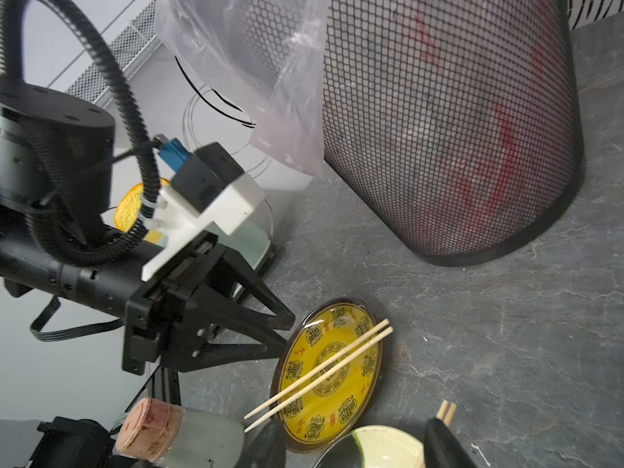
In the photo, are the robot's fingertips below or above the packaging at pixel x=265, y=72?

below

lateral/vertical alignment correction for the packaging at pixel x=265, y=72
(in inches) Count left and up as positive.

[2.0, 4.1]

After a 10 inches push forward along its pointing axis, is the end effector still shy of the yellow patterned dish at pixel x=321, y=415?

no

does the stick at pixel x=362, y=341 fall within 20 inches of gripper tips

yes

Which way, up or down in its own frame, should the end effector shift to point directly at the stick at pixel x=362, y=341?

down

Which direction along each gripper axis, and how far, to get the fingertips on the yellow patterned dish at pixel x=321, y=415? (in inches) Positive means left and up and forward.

[1.3, -6.3, 5.2]

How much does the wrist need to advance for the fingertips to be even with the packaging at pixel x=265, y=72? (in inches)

5.2

